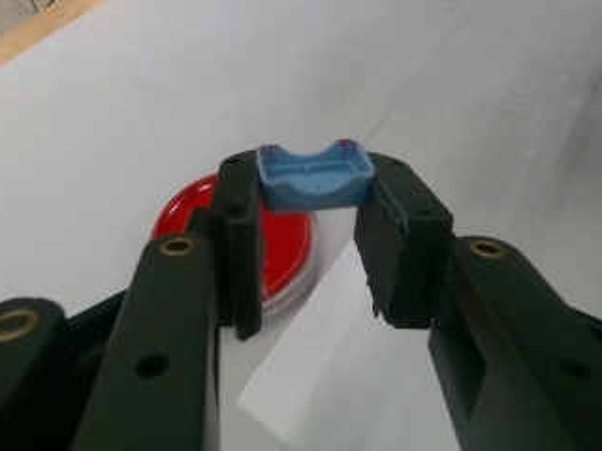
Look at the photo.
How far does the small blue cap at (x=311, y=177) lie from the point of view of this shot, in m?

0.085 meters

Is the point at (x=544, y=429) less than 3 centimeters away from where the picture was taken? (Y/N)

N

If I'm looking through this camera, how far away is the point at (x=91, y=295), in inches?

7.6 inches

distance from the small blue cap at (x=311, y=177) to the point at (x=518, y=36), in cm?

26.9 centimeters

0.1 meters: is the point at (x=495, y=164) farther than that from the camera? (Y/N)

Y

